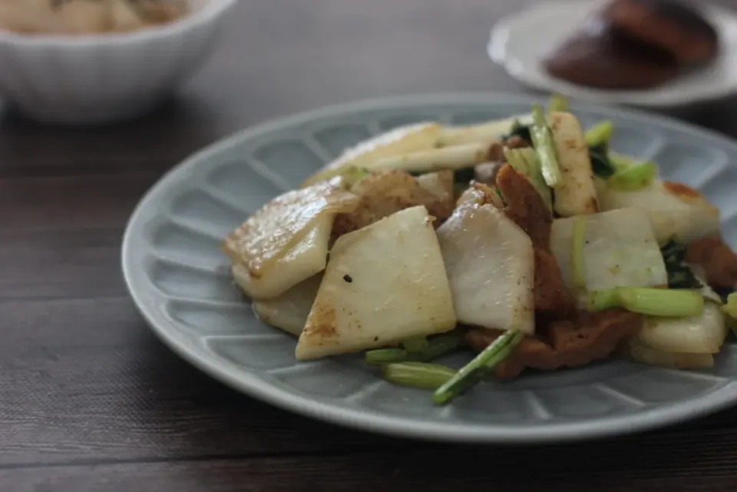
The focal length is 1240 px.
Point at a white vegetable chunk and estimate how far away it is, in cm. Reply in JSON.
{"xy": [380, 289], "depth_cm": 39.0}
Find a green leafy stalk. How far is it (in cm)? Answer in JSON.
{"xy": [649, 300], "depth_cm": 38.9}
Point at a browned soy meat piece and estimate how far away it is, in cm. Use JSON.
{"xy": [564, 341], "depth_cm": 38.3}
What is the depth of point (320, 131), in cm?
52.6
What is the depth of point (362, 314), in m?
0.386
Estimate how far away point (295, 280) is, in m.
0.400
